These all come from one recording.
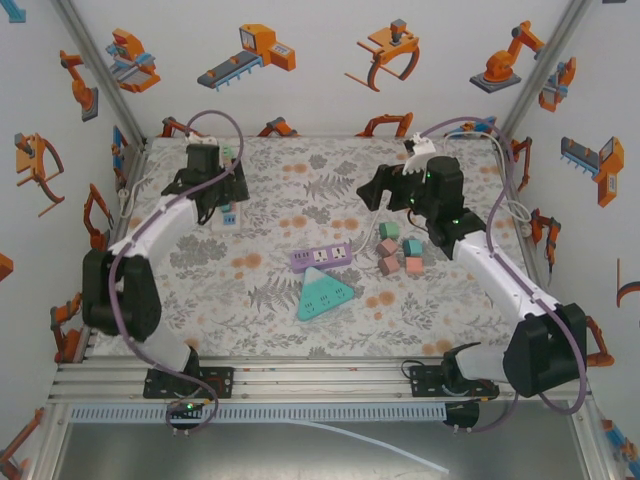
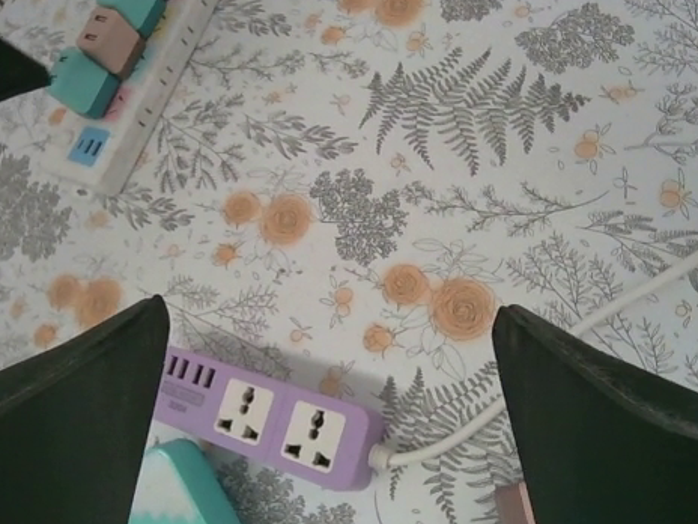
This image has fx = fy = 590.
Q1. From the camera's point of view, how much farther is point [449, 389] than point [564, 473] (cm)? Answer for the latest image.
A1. 25.7cm.

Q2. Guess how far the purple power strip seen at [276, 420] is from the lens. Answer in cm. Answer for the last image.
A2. I'd estimate 36.0cm.

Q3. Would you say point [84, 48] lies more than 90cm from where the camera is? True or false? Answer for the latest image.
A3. false

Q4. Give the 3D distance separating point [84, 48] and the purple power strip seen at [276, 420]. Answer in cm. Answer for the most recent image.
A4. The distance is about 33.3cm.

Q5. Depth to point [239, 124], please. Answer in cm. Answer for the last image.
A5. Approximately 48.4cm.

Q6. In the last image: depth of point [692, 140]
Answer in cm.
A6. That's 35.7cm.

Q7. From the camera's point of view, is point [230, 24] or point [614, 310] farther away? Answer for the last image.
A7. Point [230, 24] sits farther back.

